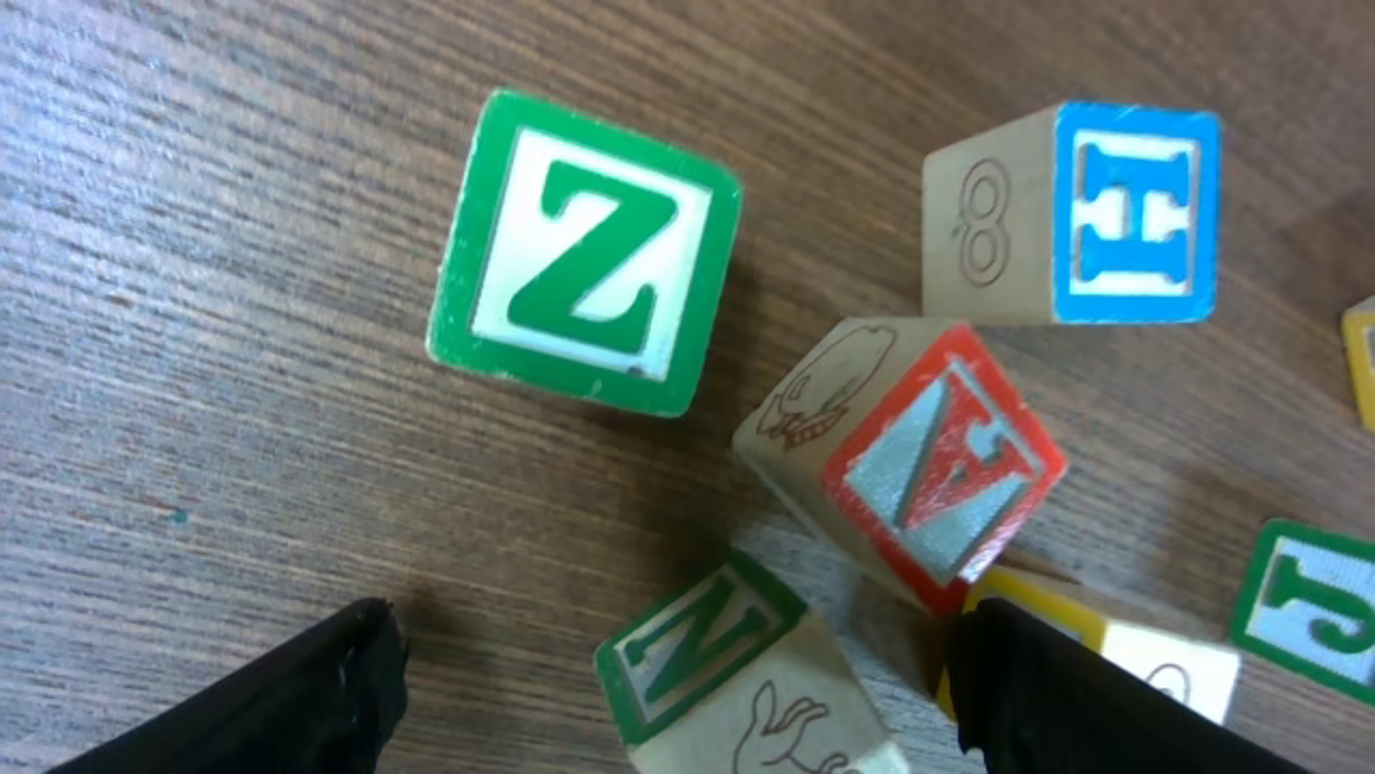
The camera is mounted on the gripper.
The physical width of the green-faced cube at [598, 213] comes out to 3 centimeters.
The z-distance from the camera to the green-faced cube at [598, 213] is 8 centimeters.
